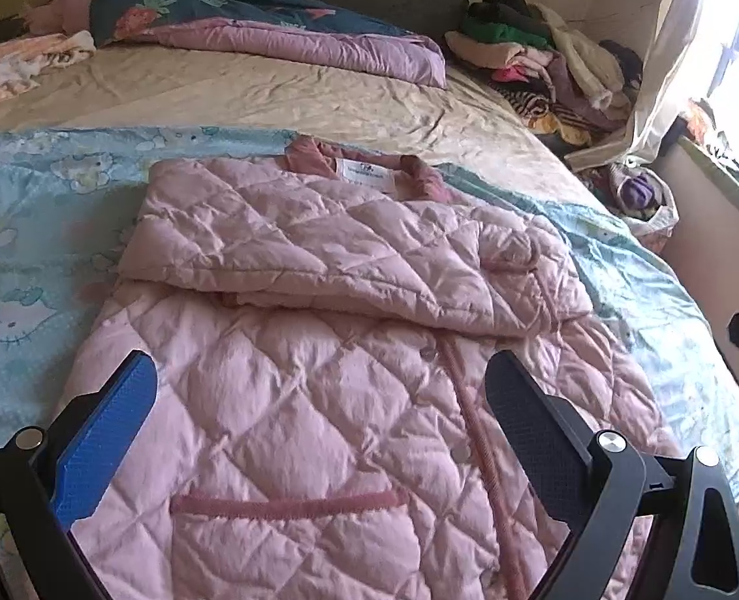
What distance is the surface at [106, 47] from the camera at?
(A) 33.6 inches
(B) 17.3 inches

A

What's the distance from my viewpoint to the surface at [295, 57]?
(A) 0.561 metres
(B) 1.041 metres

B

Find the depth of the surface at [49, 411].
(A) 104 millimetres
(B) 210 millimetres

B

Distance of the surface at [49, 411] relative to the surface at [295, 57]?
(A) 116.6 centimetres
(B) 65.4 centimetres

A

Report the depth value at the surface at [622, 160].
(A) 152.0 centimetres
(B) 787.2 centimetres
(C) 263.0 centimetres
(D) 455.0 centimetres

A

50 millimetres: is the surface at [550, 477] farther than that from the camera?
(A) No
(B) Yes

B

